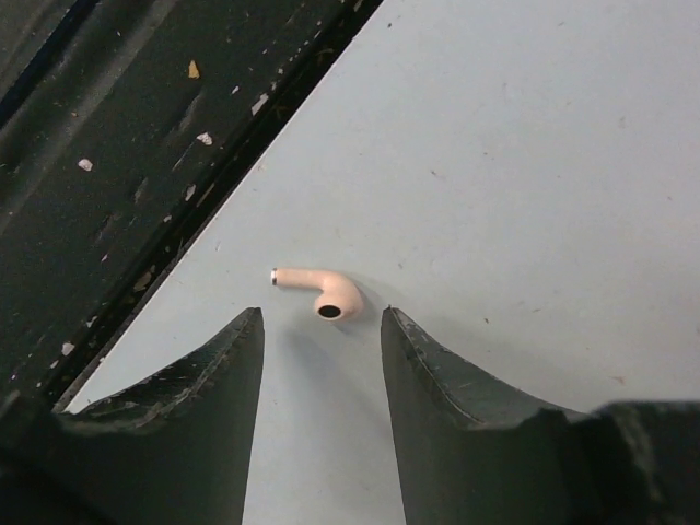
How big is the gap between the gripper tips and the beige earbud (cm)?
1.1 cm
